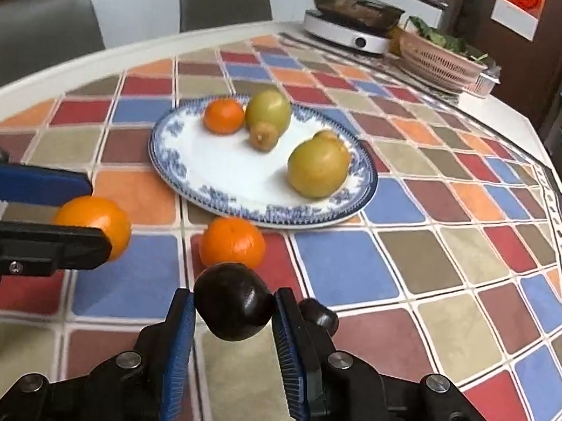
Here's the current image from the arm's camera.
true width of the dark plum: 25 millimeters
range to the dark plum: 108 millimeters
